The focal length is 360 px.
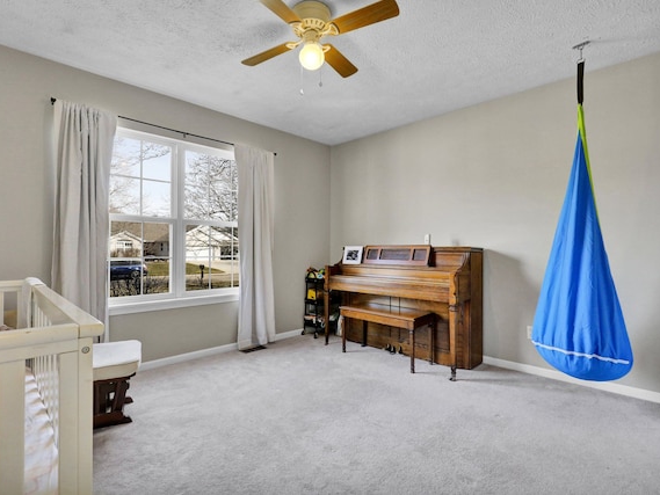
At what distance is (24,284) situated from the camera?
2.20 metres

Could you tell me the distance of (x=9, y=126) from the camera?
2.57 m

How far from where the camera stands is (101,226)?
292 centimetres

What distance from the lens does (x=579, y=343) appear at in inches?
92.1

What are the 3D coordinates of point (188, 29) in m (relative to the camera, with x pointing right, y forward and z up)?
(-0.94, 2.36, 1.45)

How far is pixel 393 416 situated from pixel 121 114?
3.31 metres

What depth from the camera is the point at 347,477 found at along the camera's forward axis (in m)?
1.77

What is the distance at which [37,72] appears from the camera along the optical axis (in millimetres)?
2690

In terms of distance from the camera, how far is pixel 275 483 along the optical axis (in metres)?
1.71

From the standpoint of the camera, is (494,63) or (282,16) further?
(494,63)

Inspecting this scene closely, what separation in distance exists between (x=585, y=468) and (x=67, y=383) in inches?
91.5

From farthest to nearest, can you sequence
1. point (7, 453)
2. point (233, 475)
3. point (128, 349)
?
point (128, 349) > point (233, 475) > point (7, 453)

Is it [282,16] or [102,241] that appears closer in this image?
[282,16]

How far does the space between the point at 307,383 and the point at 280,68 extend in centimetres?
258

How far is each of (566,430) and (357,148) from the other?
365 cm

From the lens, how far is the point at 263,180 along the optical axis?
4.10 m

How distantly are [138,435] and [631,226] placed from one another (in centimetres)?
375

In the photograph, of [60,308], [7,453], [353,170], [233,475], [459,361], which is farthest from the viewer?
[353,170]

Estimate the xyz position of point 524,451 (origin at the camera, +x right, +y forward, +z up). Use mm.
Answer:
(1074, 2001, -1127)

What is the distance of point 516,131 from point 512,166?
1.05 feet

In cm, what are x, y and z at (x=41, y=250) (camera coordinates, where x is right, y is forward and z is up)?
(-222, 271, -3)

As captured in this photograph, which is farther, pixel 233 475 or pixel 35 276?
pixel 35 276

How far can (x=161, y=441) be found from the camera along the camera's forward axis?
2058 mm
